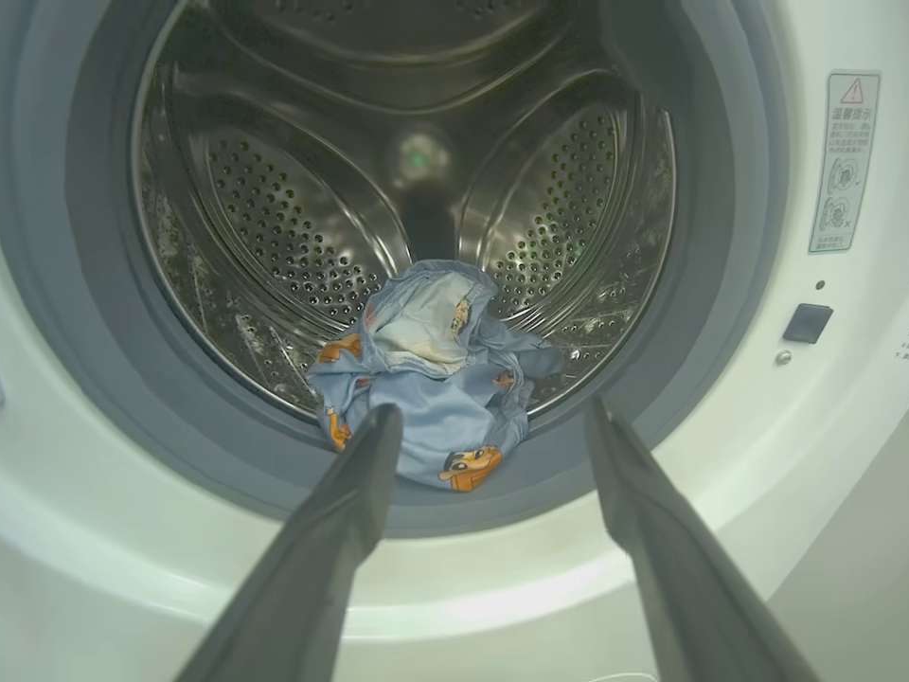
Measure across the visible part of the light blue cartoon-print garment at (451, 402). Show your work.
Physical span ≈ 13.7 cm
Edge pixels: (362, 313), (506, 457)
Span in pixels = √((506 - 362)² + (457 - 313)²) = 204 px
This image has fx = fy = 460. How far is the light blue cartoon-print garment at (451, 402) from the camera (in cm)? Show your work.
Depth = focal length · physical span / span in pixels = 460 · 13.7 / 204 = 30.9 cm
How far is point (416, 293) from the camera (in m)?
0.325
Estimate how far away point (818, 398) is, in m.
0.261
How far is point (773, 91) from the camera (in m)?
0.181
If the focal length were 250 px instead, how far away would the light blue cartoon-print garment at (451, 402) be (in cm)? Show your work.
Depth = focal length · physical span / span in pixels = 250 · 13.7 / 204 = 16.8 cm
